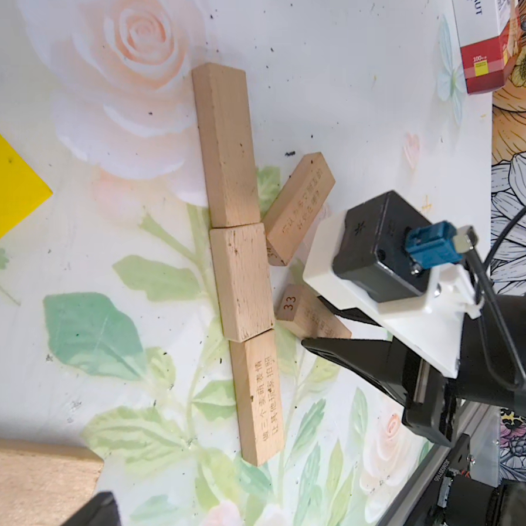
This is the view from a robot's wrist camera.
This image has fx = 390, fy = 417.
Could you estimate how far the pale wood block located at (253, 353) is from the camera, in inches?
about 9.0 inches

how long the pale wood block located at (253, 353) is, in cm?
about 7.4 centimetres

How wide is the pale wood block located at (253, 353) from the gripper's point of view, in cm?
about 2.7 centimetres

